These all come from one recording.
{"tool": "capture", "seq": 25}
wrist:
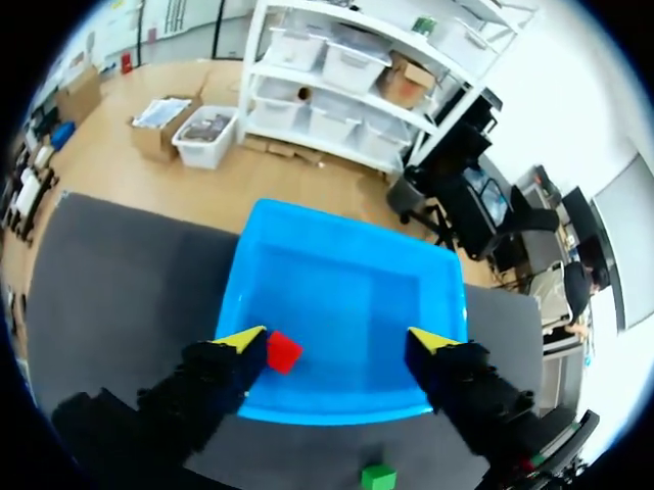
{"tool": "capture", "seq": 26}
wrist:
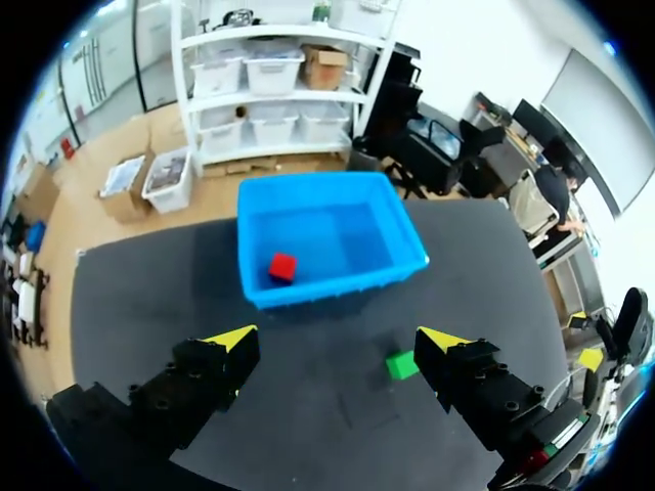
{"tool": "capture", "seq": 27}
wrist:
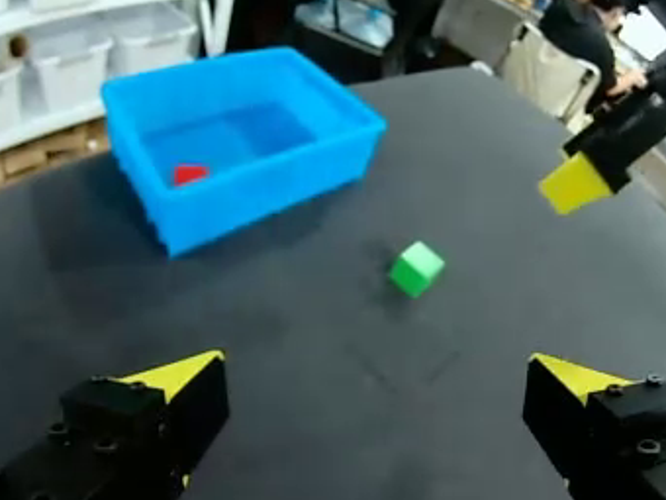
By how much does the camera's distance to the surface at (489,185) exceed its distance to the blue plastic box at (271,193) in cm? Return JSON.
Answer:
{"result_cm": 14.9}
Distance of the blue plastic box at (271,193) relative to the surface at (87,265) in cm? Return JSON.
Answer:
{"result_cm": 16.4}
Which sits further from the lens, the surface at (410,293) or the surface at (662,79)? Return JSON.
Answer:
{"result": "surface at (410,293)"}
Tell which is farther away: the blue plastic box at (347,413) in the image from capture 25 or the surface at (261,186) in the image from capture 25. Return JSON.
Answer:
{"result": "surface at (261,186) in the image from capture 25"}
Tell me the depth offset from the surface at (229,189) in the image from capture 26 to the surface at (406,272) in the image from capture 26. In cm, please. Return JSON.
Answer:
{"result_cm": -97.1}
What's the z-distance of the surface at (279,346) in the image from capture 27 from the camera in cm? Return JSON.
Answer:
{"result_cm": 28.7}
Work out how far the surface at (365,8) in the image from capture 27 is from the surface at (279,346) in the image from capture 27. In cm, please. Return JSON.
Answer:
{"result_cm": 196.2}
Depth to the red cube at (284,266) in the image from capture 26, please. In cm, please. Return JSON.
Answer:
{"result_cm": 26.5}
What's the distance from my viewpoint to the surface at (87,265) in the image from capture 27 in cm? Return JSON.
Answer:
{"result_cm": 28.1}
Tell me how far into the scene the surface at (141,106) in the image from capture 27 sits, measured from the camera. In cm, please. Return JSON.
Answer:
{"result_cm": 35.6}
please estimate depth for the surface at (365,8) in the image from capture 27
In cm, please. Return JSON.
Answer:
{"result_cm": 178.8}
